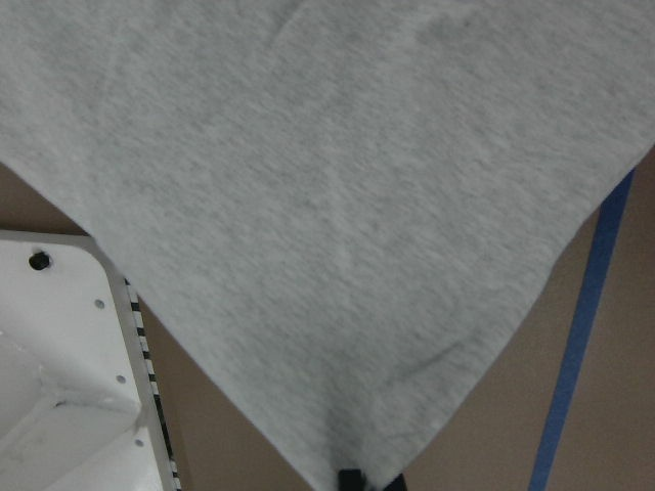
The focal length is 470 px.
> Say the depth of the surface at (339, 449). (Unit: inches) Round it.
Approximately 7 inches.
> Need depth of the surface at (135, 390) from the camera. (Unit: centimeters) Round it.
Estimated at 32 centimeters.
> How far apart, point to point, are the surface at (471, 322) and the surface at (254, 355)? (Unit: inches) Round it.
Around 3 inches.
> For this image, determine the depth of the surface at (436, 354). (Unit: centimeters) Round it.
Around 18 centimeters.
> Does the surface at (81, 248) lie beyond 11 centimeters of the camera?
Yep.
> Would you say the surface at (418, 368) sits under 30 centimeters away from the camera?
Yep.
